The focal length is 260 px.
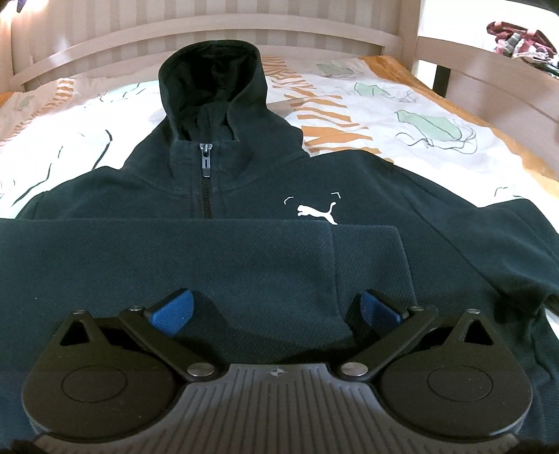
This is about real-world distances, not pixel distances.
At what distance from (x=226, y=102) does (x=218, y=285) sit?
0.28m

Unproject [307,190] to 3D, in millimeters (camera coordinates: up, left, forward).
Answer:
(34, -23, 197)

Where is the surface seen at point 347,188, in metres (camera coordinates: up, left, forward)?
(0.036, -0.055, 0.198)

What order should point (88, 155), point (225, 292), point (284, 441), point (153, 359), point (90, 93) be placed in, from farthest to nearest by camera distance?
point (90, 93), point (88, 155), point (225, 292), point (153, 359), point (284, 441)

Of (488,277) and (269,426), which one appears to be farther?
(488,277)

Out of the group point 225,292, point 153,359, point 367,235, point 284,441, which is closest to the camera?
point 284,441

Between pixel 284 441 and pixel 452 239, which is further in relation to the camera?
pixel 452 239

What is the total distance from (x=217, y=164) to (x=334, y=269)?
13.0 centimetres

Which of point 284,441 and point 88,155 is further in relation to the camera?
point 88,155

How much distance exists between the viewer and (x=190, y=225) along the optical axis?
140mm

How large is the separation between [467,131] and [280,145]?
0.39 metres

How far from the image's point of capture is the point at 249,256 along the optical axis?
13.4 cm

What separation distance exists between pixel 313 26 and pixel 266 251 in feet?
3.36

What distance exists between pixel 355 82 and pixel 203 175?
0.62m

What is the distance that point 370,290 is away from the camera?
0.395 ft

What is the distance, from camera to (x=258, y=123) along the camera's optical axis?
27.3cm

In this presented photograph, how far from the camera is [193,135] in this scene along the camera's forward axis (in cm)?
24.1

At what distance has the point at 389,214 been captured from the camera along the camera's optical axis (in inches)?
7.12

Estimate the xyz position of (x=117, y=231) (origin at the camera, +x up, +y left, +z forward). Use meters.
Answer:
(0.002, 0.095, 0.135)

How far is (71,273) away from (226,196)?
12.1cm

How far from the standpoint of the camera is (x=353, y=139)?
30.7cm

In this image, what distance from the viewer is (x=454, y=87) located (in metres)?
0.61

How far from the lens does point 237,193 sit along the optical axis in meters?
0.19
